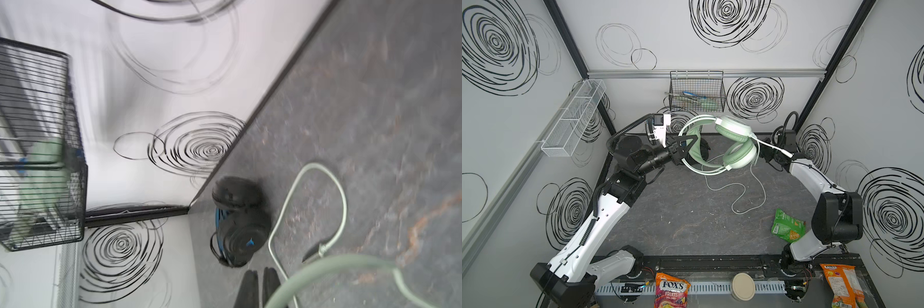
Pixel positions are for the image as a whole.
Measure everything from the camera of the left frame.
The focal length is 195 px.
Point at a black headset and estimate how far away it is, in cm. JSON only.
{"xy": [243, 233], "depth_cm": 34.6}
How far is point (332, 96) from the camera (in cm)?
28.5
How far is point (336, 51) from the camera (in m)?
0.28
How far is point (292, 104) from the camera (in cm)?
34.9
